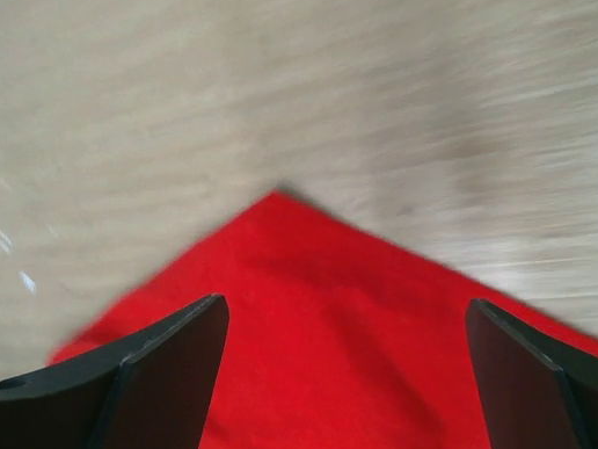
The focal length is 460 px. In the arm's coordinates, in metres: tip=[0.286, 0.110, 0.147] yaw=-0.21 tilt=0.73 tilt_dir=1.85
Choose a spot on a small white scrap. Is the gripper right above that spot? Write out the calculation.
Small white scrap: at (27, 280)
Where the gripper would land: (431, 233)
Gap right in the image ≈ -0.364 m
Gap up in the image ≈ -0.075 m
Image right, in the arm's axes = (cos(yaw), sin(yaw)) = (cos(-0.21), sin(-0.21)) = (0.978, -0.208)
Image up, in the arm's axes = (-sin(yaw), cos(yaw)) = (0.208, 0.978)
Move = gap right · image right + gap up · image up = -0.364 · (0.978, -0.208) + (-0.075) · (0.208, 0.978) = (-0.372, 0.002) m
Target = tip + move = (0.286, 0.110) + (-0.372, 0.002) = (-0.086, 0.112) m
Distance to move = √((-0.372)² + 0.002²) = 0.372 m
Lined up (within 0.02 m)? 0.372 ≥ 0.02, so no
